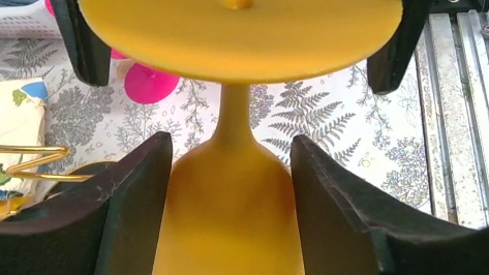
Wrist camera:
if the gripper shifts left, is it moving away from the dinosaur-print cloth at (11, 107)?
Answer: No.
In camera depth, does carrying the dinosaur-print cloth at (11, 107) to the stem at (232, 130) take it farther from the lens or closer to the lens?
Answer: Closer.
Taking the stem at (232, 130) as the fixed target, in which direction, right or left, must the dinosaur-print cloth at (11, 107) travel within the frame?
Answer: Right.
